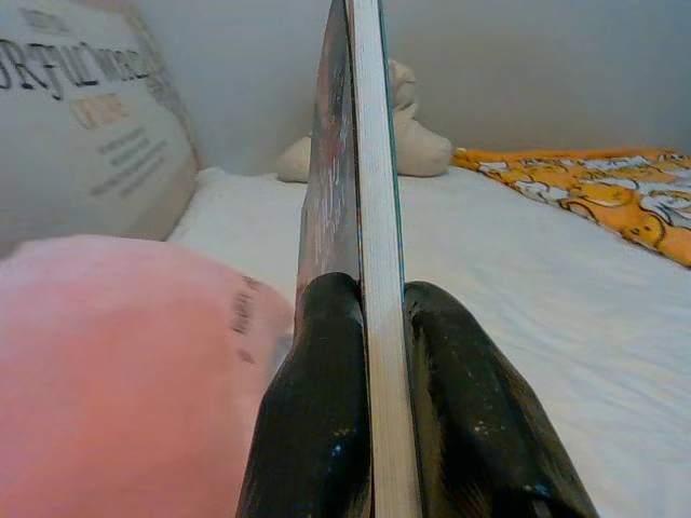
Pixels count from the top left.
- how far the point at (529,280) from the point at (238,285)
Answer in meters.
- roughly 0.446 meters
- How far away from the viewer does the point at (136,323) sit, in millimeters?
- About 252 millimeters from the camera.
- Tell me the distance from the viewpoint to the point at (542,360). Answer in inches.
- Somewhere near 17.6 inches.
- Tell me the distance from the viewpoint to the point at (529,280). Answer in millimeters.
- Roughly 617 millimeters.
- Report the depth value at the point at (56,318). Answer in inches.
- About 9.3 inches.
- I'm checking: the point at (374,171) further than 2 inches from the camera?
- Yes.
